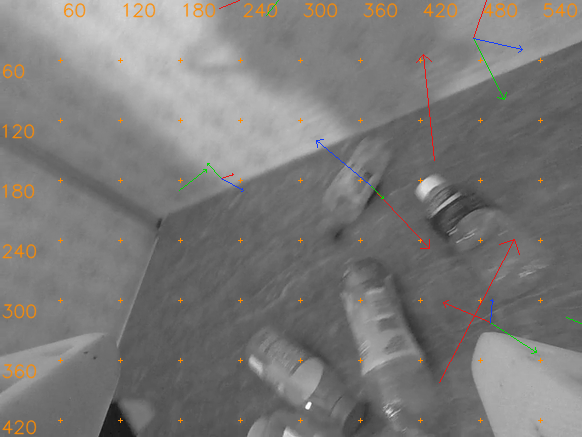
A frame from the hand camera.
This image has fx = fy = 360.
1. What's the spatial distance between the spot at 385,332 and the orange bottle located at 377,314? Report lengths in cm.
Around 2.1cm.
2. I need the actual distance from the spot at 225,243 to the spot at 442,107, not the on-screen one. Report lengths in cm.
approx 45.7cm
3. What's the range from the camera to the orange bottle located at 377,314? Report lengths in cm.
Approximately 37.2cm.
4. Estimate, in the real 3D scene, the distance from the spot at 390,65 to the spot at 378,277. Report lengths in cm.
They're about 31.7cm apart.
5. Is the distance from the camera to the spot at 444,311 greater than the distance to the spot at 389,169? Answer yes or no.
no
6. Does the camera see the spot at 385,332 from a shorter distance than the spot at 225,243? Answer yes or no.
yes
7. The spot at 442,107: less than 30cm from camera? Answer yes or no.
no
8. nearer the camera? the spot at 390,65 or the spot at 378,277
The spot at 378,277 is closer to the camera.
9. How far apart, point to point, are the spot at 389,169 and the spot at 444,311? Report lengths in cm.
My estimate is 23.5cm.
